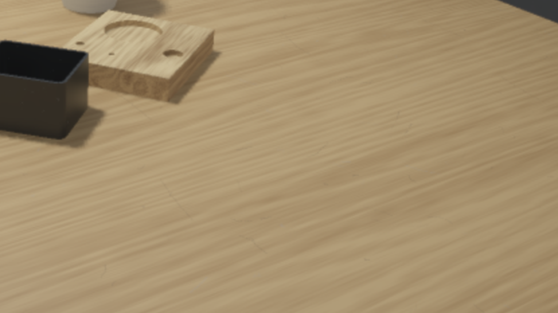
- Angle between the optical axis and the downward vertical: 61 deg
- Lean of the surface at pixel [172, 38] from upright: 90 deg
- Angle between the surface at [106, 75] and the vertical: 0 deg
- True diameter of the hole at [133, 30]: 2 in
